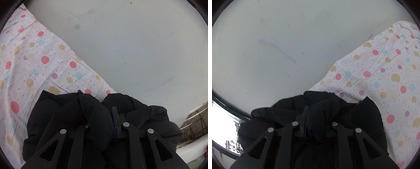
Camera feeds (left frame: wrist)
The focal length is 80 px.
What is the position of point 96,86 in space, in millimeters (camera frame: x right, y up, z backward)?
(-30, 6, -262)

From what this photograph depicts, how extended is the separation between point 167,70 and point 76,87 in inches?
17.01

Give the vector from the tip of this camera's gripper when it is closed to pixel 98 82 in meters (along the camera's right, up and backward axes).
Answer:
(-0.025, 0.054, -0.142)

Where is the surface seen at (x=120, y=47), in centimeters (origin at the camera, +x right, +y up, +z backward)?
(6.3, 16.7, -29.4)

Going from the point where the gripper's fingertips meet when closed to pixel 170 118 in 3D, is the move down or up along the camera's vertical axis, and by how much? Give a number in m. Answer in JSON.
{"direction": "down", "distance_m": 0.365}

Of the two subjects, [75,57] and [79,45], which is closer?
[75,57]

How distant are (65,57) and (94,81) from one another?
123 mm

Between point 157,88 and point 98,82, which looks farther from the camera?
point 157,88

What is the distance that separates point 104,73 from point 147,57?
0.226m

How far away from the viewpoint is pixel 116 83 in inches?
17.37

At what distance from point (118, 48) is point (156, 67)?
209 mm

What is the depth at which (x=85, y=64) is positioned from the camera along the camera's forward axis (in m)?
0.246

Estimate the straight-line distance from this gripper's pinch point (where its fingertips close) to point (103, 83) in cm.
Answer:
17.1

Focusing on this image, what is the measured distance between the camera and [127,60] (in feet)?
1.087

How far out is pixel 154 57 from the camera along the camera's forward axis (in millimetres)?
294

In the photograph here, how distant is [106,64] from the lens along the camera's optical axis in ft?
1.189

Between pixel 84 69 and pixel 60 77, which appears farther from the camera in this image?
pixel 84 69

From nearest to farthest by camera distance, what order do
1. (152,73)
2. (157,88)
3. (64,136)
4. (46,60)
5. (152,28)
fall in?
(64,136) → (46,60) → (152,28) → (152,73) → (157,88)

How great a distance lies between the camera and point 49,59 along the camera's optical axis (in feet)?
0.515

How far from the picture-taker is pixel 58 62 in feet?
0.580

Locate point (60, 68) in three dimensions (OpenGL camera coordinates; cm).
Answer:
(-11.5, 5.1, -17.7)

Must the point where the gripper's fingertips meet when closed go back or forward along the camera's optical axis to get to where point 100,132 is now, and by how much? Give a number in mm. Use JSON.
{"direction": "back", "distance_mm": 60}

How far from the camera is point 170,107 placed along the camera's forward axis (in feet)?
1.790

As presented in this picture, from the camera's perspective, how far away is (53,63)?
0.165 metres

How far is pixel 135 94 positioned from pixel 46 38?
52.9 centimetres

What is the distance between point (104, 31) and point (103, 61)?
138 millimetres

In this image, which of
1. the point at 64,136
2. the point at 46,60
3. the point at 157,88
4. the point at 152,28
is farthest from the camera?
the point at 157,88
